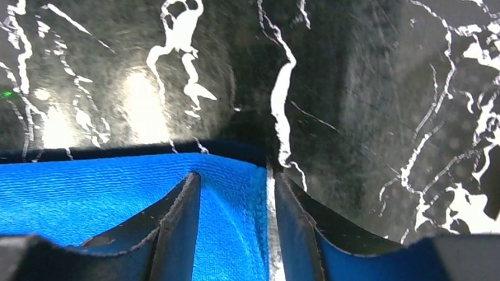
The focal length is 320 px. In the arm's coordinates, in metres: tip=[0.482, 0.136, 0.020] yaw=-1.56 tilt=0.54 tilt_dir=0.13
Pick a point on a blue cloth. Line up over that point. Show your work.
Blue cloth: pixel (66, 202)
Where the gripper would land: (237, 177)
Offset right in the image: about -0.089 m
Offset up in the image: about -0.017 m
Image right, in the arm's axes = (cos(yaw), sin(yaw)) = (cos(-1.56), sin(-1.56)) = (0.011, -1.000)
Image up, in the arm's axes = (-sin(yaw), cos(yaw)) = (1.000, 0.011)
Move = offset right * image right + offset up * image up = -0.089 * (0.011, -1.000) + (-0.017) * (1.000, 0.011) = (-0.018, 0.089) m
Goal = tip + move = (0.482, 0.136) + (-0.018, 0.089) = (0.464, 0.225) m
Distance to move = sqrt((-0.018)^2 + 0.089^2) = 0.091 m
Lined up before the move (within 0.02 m)? 0.091 >= 0.02, so no
